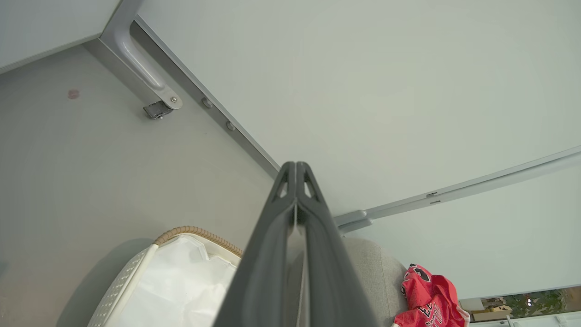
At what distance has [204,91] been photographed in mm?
635

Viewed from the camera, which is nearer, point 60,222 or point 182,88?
point 60,222

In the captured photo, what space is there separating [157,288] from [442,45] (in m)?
0.733

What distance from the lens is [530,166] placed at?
25.35 inches

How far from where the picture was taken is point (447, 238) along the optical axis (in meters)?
0.922

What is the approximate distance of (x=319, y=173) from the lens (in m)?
0.790

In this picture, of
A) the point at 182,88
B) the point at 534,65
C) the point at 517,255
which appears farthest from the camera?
the point at 517,255

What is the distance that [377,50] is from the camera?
49.8cm

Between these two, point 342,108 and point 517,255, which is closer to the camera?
point 342,108

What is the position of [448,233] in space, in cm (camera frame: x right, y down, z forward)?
(63.6, 28.0, 89.8)

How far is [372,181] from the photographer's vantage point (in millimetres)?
778

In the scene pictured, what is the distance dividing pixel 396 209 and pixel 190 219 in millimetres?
722

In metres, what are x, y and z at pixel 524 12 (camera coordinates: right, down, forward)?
(0.455, -0.294, 0.398)

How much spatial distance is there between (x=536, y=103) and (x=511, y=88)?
84 millimetres

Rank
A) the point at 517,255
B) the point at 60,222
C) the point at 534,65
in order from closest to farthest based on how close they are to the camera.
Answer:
1. the point at 60,222
2. the point at 534,65
3. the point at 517,255

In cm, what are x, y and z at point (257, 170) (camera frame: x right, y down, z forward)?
(-11.7, 2.4, 81.3)

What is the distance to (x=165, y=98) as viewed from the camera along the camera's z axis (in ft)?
1.686

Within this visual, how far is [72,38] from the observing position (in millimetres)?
364

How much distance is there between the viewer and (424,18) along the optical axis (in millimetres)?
440

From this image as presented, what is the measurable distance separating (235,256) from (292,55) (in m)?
0.467

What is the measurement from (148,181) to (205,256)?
21.4cm

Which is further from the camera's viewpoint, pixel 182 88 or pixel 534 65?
pixel 182 88

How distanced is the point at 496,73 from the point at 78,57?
922 millimetres
